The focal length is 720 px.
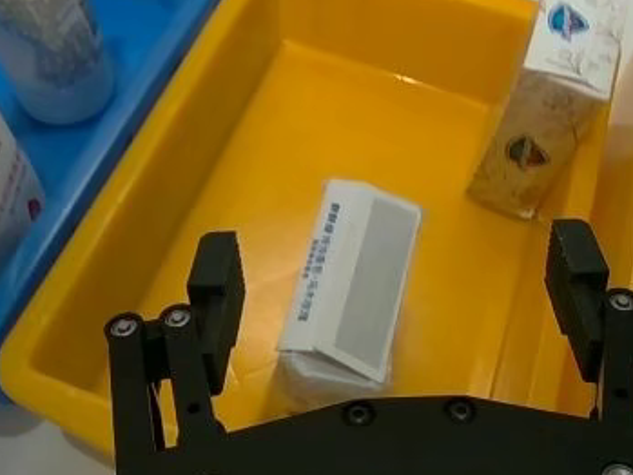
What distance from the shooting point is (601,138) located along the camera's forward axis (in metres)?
0.282

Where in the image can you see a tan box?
(532, 129)

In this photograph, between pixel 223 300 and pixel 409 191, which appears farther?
pixel 409 191

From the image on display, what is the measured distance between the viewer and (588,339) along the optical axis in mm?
154

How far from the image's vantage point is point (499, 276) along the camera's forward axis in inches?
12.92

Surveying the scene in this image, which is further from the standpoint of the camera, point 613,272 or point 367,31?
point 367,31

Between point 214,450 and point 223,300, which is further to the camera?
point 223,300

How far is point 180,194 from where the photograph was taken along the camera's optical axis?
312 millimetres

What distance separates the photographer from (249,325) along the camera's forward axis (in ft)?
1.023

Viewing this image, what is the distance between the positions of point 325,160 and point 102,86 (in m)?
0.111

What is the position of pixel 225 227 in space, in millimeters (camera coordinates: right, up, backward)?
(-41, 5, -331)

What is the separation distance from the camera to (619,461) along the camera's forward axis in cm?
11.0

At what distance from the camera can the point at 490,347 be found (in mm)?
314

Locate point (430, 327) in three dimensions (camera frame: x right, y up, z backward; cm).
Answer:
(5.1, -3.9, -31.7)

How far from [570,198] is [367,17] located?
5.44 inches

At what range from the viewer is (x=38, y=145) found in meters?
0.341

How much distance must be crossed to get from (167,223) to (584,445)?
22.8 cm

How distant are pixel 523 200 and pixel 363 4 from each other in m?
0.121
